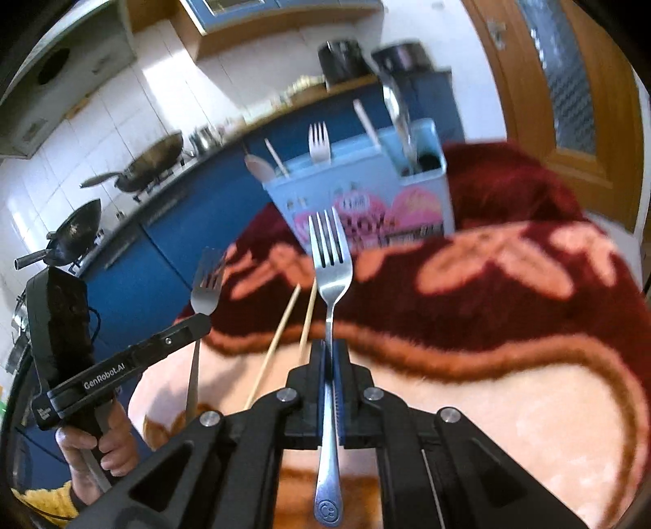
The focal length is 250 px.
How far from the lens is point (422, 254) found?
225 millimetres

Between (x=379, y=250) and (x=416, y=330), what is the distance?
114mm

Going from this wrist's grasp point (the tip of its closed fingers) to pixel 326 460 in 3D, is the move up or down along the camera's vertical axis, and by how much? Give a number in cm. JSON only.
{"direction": "down", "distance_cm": 2.3}

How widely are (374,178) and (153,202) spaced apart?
2.096 ft

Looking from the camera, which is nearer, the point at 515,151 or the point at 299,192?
the point at 299,192

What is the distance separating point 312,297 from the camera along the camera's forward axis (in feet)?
0.783

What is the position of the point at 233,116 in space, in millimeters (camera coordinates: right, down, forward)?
(-452, -811, 959)

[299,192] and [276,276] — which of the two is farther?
[276,276]

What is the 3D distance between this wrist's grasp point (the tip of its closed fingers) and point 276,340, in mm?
104

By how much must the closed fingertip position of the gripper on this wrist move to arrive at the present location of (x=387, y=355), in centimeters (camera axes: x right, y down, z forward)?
(4.2, 1.5, 3.7)

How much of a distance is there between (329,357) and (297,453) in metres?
0.083

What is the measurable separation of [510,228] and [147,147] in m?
1.299

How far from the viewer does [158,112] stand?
75.3 cm

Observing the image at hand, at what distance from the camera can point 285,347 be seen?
0.214m

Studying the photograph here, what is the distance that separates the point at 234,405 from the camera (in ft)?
0.612

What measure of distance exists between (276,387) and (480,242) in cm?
22.1

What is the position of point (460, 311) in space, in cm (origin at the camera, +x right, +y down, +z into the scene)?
(9.8, 2.1, 16.4)

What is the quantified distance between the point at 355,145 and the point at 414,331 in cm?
20.6

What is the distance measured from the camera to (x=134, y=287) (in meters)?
0.592

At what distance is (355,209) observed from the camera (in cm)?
24.0

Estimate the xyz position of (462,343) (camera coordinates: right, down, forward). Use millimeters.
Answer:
(91, 41, 146)

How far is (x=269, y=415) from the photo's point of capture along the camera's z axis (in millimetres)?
67

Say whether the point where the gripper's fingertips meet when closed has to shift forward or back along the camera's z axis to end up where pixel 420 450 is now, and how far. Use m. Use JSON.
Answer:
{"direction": "back", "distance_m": 0.076}

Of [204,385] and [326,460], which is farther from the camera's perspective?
[204,385]

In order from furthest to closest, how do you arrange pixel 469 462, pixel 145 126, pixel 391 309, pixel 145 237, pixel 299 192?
pixel 145 126 > pixel 145 237 > pixel 299 192 > pixel 391 309 > pixel 469 462

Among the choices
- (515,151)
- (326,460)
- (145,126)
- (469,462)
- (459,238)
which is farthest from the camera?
(145,126)

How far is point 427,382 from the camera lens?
0.139 meters
